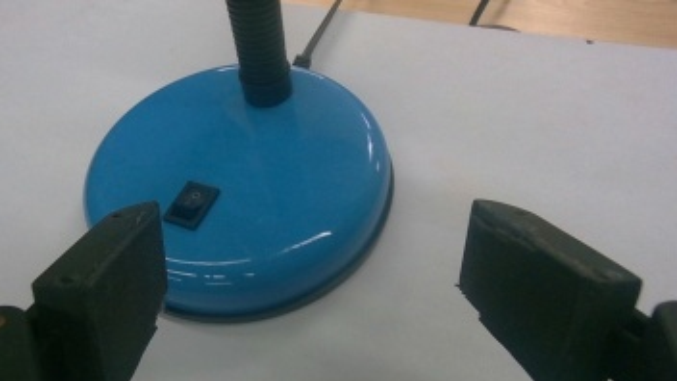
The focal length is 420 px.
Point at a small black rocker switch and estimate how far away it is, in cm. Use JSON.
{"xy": [193, 204], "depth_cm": 16.6}
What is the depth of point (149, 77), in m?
0.264
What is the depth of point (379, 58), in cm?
25.2
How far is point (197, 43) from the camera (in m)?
0.282
